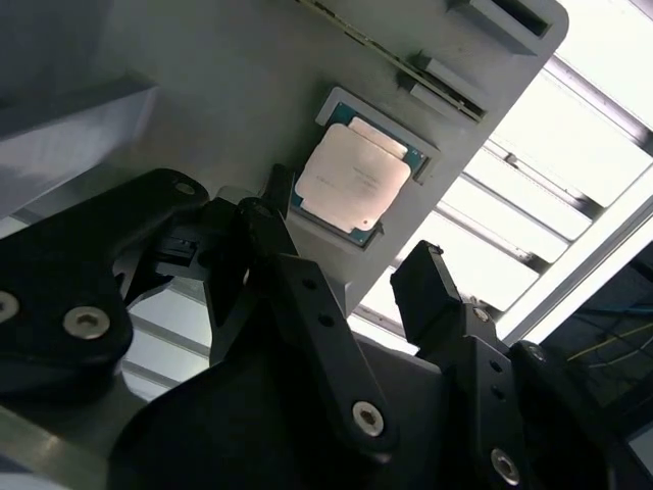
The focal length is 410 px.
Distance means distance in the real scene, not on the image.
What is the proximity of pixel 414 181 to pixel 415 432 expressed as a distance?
0.437ft

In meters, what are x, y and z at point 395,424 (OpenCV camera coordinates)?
(0.011, 0.029, 0.064)

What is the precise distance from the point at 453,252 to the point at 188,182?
0.533ft

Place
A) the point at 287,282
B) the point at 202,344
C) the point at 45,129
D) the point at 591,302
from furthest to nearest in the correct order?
the point at 591,302
the point at 202,344
the point at 45,129
the point at 287,282

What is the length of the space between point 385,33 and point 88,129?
0.402ft

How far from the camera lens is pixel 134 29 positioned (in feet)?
0.558

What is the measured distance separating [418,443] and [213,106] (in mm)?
165

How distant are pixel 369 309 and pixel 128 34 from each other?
187mm

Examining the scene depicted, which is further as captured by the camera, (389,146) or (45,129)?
(389,146)

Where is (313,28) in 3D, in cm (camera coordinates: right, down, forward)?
(-0.5, -9.1, 17.0)

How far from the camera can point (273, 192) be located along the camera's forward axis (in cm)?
13.1

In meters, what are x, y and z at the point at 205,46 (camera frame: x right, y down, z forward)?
(-0.052, -0.085, 0.173)

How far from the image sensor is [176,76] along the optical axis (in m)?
0.179

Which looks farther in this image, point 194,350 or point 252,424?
point 194,350

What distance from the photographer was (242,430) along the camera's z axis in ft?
0.200

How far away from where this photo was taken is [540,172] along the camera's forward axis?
8.09 inches

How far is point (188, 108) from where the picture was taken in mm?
185

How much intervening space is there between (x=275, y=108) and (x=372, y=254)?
0.090 m

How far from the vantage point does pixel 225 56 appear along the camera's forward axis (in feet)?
0.574

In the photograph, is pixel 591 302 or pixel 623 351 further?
pixel 623 351

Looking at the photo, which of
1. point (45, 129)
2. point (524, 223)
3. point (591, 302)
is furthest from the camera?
point (591, 302)

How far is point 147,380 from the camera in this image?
0.274m

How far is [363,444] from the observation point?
5.7 centimetres
